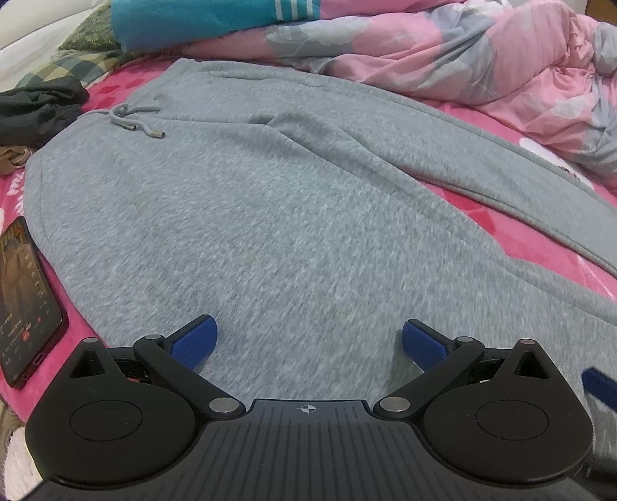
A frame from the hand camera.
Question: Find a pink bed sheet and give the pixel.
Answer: (501, 227)

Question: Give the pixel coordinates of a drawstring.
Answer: (134, 121)

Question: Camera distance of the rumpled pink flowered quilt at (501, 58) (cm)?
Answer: 32.5

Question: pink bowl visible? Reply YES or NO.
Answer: NO.

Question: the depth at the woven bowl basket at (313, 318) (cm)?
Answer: Woven bowl basket not found.

